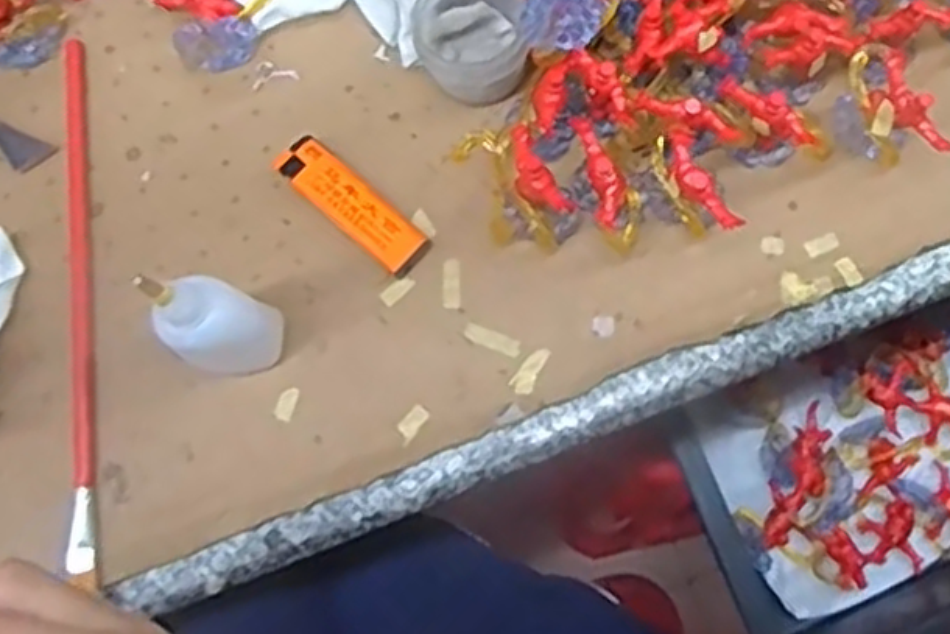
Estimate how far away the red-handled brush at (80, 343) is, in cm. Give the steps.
Opposite edges: (73, 38), (84, 589)
Actual span across the line of sight ~ 25.7 cm
Span in pixels = sqrt((84 - 73)**2 + (589 - 38)**2) = 551 px
Focal length ~ 980 px
Depth = focal length * actual span / span in pixels = 980 * 25.7 / 551 = 45.7 cm
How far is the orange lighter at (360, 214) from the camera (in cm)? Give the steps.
Opposite edges: (288, 148), (415, 260)
Actual span across the line of sight ~ 7.9 cm
Span in pixels = sqrt((415 - 288)**2 + (260 - 148)**2) = 169 px
Depth = focal length * actual span / span in pixels = 980 * 7.9 / 169 = 45.8 cm
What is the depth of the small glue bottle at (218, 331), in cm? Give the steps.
Opposite edges: (134, 281), (282, 355)
Actual span across the line of sight ~ 6.7 cm
Span in pixels = sqrt((282 - 134)**2 + (355 - 281)**2) = 165 px
Depth = focal length * actual span / span in pixels = 980 * 6.7 / 165 = 39.8 cm
